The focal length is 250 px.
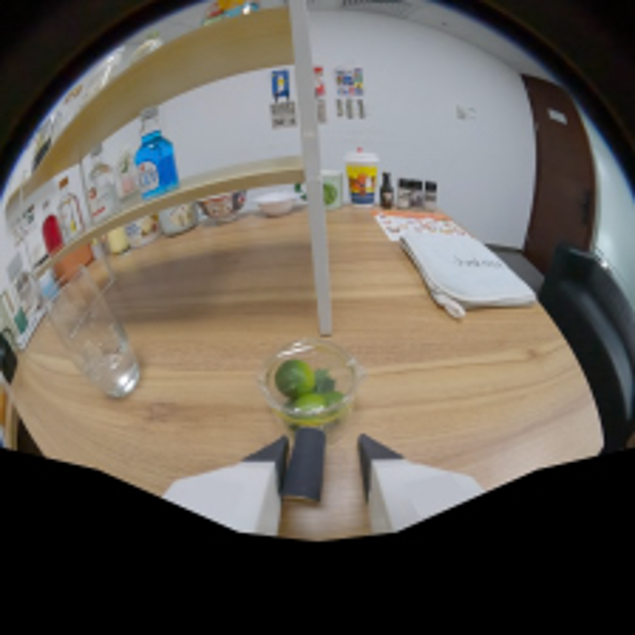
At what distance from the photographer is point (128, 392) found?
7.59 inches

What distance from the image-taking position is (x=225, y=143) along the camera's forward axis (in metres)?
1.467

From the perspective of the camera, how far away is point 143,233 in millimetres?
528

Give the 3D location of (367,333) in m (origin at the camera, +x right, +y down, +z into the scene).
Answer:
(0.050, 0.014, 0.248)

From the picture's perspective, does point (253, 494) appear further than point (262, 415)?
No

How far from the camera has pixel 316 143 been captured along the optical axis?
5.09 inches

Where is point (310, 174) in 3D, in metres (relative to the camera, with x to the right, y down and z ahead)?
(-0.005, -0.096, 0.144)

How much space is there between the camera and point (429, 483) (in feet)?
0.222

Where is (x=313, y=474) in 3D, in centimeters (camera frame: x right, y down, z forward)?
(-0.2, 7.8, 10.7)

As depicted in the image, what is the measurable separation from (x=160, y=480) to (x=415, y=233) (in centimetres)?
47.7

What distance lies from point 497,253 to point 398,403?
8.608 ft

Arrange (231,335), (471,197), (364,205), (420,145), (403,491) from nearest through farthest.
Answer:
(403,491), (231,335), (364,205), (420,145), (471,197)

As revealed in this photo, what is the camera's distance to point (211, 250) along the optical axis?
1.453 feet

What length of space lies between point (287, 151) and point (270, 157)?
0.139m

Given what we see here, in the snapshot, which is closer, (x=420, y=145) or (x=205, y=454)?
(x=205, y=454)

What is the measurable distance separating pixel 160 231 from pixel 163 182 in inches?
21.31

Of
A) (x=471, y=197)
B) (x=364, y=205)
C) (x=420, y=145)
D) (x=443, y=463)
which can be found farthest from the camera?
(x=471, y=197)

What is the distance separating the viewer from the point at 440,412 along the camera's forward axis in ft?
0.567

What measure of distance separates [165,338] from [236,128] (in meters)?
1.925

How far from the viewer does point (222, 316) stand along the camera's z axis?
284 millimetres

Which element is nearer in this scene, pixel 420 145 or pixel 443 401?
pixel 443 401

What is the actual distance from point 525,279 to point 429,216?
1.930 m

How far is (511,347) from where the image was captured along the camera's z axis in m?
0.212
